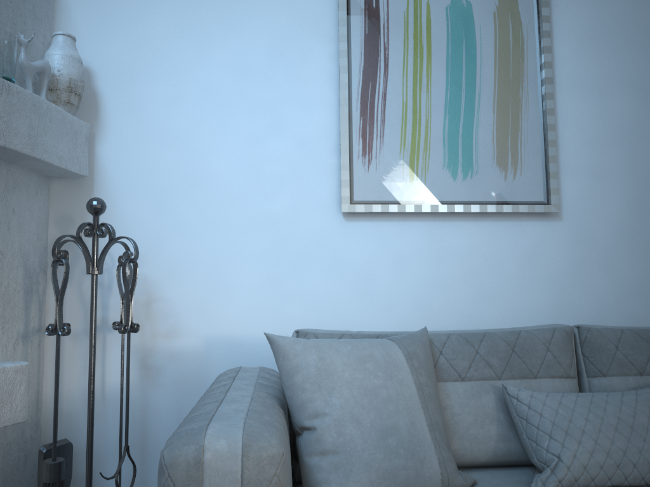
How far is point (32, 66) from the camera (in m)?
2.046
